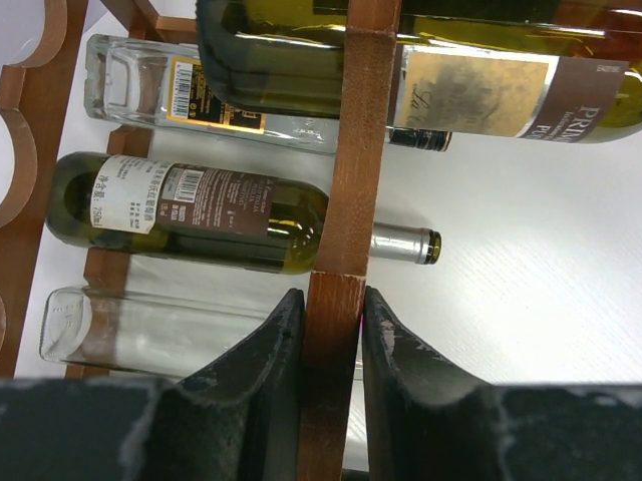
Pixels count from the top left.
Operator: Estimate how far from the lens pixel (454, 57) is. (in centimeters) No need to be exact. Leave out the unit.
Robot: 17
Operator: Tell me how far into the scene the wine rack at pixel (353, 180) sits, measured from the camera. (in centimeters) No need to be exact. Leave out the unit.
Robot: 14
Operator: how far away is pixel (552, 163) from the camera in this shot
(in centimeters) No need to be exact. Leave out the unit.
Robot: 37
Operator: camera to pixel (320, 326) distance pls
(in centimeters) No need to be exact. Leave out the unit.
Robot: 11
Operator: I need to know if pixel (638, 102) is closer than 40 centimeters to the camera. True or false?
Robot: true
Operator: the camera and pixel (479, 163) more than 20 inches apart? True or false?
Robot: false
